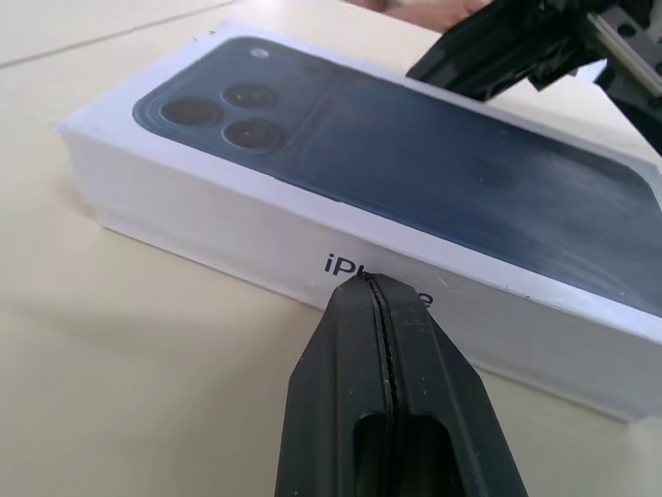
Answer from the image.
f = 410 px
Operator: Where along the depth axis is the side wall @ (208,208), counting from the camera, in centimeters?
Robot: Approx. 10.2 centimeters
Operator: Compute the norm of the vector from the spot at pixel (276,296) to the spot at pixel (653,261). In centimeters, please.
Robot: Approx. 10.6 centimeters
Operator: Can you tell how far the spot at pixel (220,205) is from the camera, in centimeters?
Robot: Approx. 9.9 centimeters
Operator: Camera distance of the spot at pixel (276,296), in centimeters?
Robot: Approx. 12.1 centimeters
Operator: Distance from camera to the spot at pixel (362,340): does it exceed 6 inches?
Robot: No
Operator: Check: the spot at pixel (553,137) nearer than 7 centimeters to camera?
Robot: No
